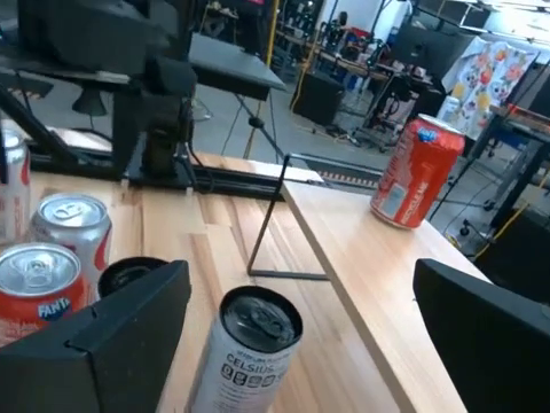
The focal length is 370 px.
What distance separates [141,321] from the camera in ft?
0.248

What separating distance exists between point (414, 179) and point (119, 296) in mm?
380

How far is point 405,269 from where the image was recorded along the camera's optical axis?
35.9cm

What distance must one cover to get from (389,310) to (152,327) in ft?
0.817

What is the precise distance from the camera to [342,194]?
476 mm

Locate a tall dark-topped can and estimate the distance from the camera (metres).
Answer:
(256, 343), 0.213 metres

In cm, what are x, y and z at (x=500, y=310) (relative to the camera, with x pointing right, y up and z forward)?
(4.5, -2.1, 7.4)

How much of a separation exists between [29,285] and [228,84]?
899mm

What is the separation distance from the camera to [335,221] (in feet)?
1.314

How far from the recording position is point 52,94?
2850mm

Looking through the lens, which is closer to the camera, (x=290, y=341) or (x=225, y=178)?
(x=290, y=341)

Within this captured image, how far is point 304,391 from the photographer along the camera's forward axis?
14.91 inches

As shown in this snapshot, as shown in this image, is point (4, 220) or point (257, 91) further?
point (257, 91)

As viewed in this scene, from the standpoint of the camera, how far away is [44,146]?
0.554 metres

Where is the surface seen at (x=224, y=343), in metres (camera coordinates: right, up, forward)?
(-0.030, -0.079, 0.215)

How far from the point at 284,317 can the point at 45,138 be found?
496 mm

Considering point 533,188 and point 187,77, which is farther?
point 533,188

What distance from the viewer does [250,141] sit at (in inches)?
58.95
